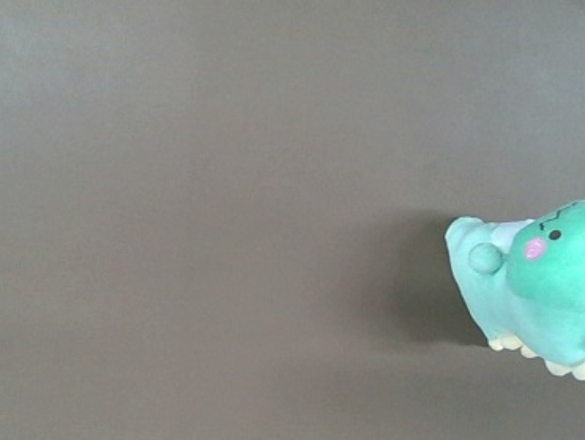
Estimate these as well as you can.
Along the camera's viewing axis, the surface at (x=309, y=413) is 61 cm out.
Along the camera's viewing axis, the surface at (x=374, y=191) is 60 cm out.
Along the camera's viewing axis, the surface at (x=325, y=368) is 61 cm out.
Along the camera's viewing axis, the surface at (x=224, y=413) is 60 cm out.
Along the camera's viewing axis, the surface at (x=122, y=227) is 58 cm out.
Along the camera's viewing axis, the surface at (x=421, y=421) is 62 cm out.
